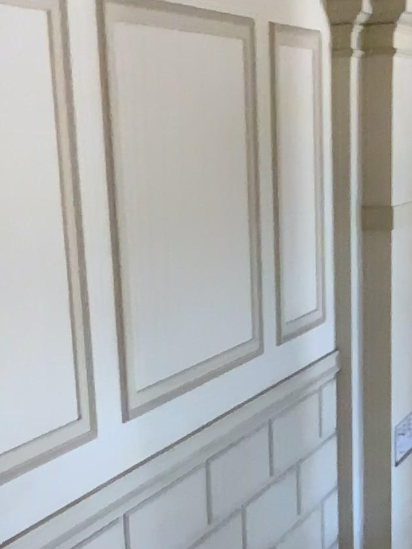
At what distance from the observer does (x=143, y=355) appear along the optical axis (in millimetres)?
3949

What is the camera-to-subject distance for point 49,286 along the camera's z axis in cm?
341

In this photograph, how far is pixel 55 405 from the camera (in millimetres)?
3444

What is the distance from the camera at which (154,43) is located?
13.2 feet

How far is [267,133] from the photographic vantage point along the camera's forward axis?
492 cm

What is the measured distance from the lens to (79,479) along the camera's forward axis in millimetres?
3562

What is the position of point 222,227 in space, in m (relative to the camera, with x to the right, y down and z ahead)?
(0.07, -0.20, 4.53)

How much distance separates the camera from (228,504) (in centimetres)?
465

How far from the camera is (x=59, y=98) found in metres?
3.42

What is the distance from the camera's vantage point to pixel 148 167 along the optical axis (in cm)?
397
